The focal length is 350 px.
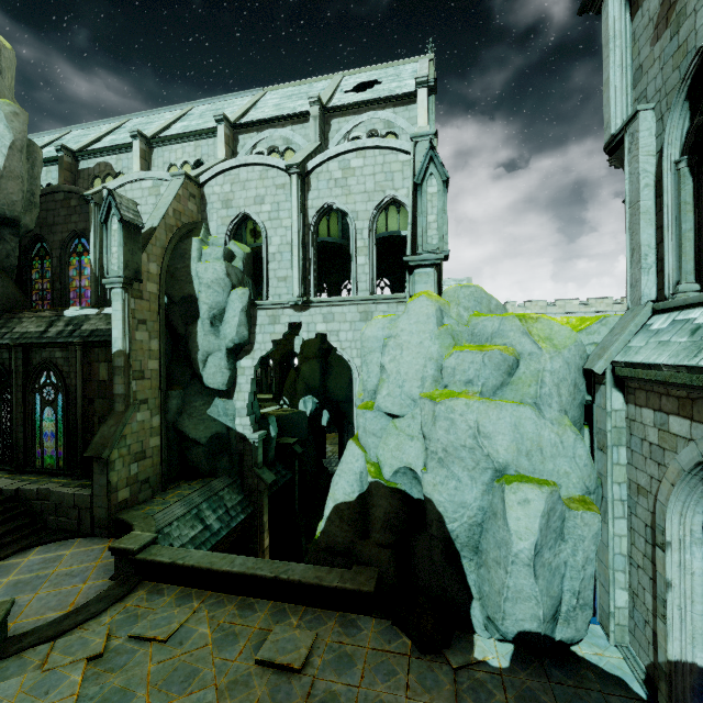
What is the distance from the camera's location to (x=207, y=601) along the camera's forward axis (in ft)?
31.2

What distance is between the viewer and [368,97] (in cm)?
2033

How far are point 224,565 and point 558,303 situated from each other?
44984mm

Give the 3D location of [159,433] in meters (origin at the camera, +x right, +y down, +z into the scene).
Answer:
(-8.35, 3.57, 15.32)

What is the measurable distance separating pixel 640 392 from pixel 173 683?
11119 mm

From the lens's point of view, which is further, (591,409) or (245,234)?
(245,234)

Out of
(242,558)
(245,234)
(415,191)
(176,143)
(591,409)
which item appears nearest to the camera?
(591,409)

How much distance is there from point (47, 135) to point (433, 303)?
1549 inches

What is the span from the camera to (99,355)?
14.8m

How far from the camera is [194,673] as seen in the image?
24.0 feet

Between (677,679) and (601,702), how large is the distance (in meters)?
1.40

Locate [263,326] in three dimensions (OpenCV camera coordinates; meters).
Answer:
(-4.32, -1.21, 17.19)

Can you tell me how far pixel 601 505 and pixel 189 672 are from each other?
9.72 metres

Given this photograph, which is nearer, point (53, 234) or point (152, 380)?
point (152, 380)

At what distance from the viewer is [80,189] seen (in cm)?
1978

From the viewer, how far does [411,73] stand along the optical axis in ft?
72.3

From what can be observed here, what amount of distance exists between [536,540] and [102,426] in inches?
577

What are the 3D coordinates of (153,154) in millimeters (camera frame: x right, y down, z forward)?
(-12841, -12770, 22766)

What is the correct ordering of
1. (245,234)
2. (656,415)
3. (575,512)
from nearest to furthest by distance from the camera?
(656,415), (575,512), (245,234)

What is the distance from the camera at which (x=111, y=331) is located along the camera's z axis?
1499 centimetres

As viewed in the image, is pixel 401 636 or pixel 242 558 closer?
pixel 401 636

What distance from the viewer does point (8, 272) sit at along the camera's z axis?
59.6 ft

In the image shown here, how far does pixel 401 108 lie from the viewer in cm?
1927
